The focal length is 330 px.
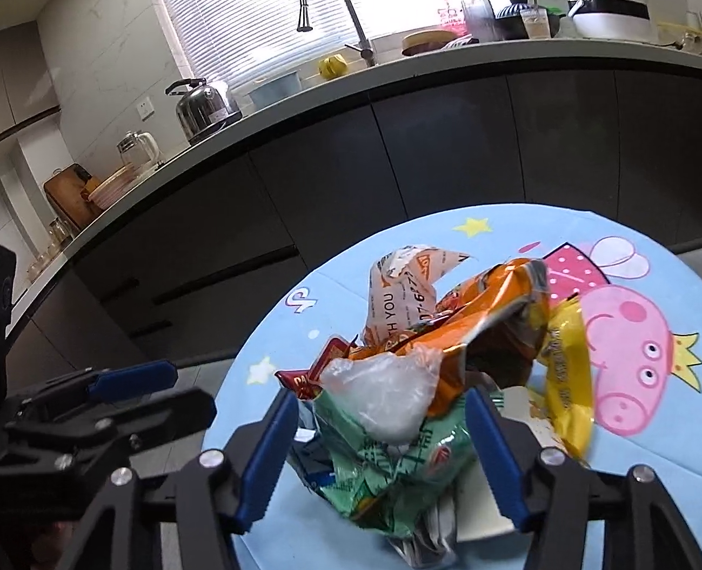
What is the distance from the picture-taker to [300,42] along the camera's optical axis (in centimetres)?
108.9

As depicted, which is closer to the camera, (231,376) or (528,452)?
(528,452)

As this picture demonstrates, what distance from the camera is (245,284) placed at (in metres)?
1.093

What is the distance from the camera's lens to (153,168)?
118.2 cm

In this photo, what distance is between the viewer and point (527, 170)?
0.769 metres

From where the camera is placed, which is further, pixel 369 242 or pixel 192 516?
pixel 369 242

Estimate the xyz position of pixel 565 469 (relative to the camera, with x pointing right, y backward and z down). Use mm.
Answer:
(50, -58, 44)

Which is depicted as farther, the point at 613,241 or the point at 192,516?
the point at 613,241

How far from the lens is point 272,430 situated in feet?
0.306

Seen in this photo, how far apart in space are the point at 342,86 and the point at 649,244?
70.4 centimetres

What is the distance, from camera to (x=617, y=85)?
0.556 m

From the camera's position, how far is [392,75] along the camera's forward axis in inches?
26.25

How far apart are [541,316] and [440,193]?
732mm

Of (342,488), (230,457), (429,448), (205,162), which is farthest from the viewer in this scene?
(205,162)

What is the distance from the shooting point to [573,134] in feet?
2.226

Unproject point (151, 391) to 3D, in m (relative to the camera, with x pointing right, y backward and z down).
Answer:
(-0.127, -0.173, 0.064)

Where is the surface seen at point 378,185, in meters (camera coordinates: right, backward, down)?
(0.069, -0.851, -0.265)

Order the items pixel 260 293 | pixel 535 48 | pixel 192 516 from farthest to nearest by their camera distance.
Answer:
pixel 260 293, pixel 535 48, pixel 192 516

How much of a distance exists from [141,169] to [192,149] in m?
0.703

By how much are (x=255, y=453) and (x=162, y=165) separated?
1.417 metres

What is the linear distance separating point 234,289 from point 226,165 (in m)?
0.447

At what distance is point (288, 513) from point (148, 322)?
53.07 inches

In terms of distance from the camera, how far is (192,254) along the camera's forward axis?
103.0 centimetres
